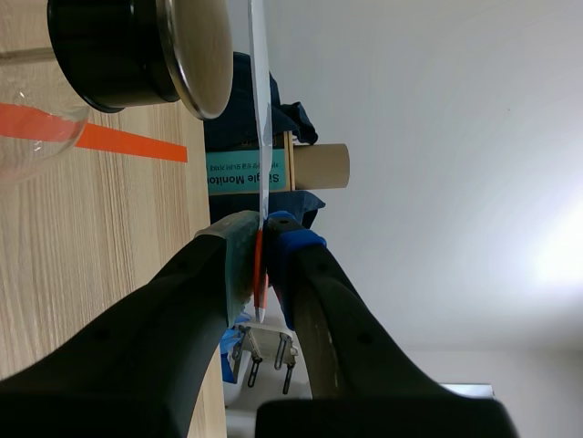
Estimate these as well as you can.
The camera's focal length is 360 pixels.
the depth at the metal top plate located at (197, 55) (centimeters)? Approx. 10.4 cm
the depth at the spot at (270, 359) (centimeters)? Approx. 240.3 cm
the depth at the spot at (354, 232) (centimeters)? Approx. 143.1 cm
the depth at the spot at (540, 86) (centimeters)? Approx. 92.4 cm
the depth at the spot at (400, 29) (centimeters)? Approx. 86.2 cm
the depth at the spot at (518, 330) (centimeters)? Approx. 192.7 cm
